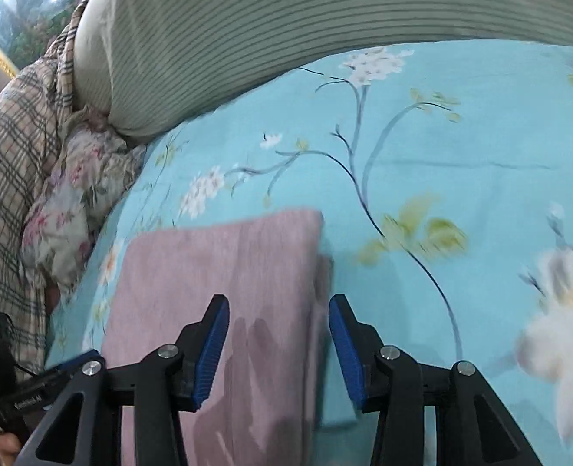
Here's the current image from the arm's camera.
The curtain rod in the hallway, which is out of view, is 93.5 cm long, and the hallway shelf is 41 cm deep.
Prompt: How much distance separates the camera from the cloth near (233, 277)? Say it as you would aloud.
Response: six inches

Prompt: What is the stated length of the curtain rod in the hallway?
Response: The stated length of the curtain rod is 93.5 cm.

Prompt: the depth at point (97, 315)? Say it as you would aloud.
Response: thirteen inches

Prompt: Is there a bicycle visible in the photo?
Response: No, there is no bicycle visible in the photo.

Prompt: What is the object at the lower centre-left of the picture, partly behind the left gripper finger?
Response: It is a pinkish piece of folded or draped fabric.

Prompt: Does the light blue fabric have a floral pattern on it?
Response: Yes, the light blue fabric has a floral pattern on it.

